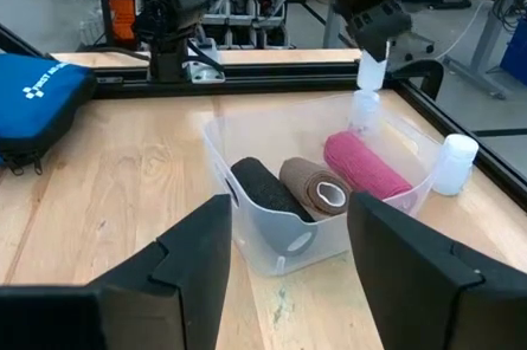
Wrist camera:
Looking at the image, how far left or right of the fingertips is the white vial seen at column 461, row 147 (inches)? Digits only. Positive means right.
+7.9
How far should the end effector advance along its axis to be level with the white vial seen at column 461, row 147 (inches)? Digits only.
10.5
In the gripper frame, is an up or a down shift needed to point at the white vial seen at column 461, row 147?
down
